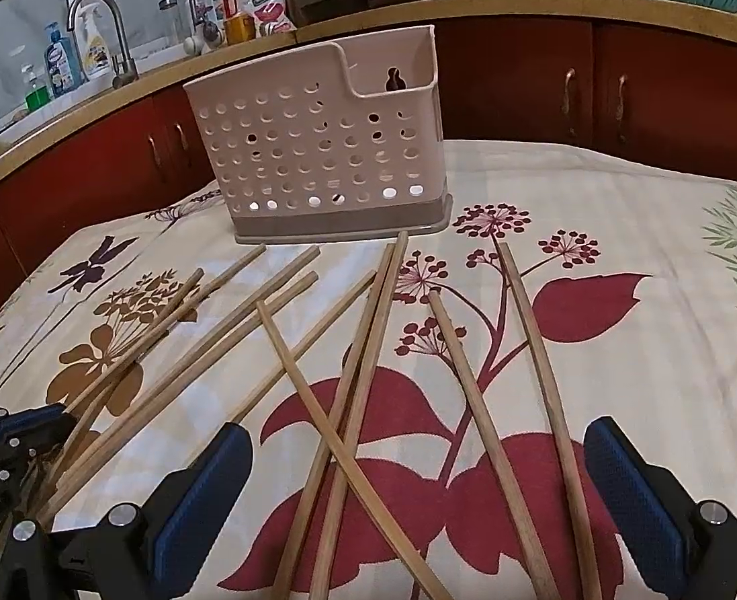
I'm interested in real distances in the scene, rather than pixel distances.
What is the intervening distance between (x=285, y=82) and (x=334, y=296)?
147mm

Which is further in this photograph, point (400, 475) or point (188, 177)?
point (188, 177)

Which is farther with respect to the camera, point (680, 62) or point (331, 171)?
point (680, 62)

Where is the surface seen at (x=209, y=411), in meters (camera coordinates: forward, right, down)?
(0.203, -0.086, 0.058)

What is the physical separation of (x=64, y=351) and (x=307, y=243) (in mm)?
235

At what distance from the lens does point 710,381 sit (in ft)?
0.48

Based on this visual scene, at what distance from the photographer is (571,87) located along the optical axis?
49.2cm

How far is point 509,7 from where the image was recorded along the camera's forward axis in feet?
1.57

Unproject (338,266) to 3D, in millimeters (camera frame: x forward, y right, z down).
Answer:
(286, -21, -23)

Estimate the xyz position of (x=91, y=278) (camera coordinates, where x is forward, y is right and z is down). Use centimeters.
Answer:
(37.9, -30.7, -2.5)

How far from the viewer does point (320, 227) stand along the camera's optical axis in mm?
314

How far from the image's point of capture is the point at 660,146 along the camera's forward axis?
1.478ft

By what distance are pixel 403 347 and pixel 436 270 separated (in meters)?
0.07

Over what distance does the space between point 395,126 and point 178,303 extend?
204 millimetres

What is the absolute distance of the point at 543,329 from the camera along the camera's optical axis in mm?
201

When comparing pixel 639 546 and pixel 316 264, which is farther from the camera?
pixel 316 264

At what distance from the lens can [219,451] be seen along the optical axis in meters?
0.10

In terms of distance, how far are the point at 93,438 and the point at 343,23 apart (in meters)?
0.86

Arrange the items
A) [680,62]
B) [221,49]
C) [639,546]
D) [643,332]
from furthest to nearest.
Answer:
[221,49] > [680,62] > [643,332] > [639,546]

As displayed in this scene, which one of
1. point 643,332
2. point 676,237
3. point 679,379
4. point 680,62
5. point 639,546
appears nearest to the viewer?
point 639,546

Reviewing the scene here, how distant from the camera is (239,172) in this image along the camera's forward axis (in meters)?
0.30

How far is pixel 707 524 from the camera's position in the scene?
0.05m

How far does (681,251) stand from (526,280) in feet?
0.41
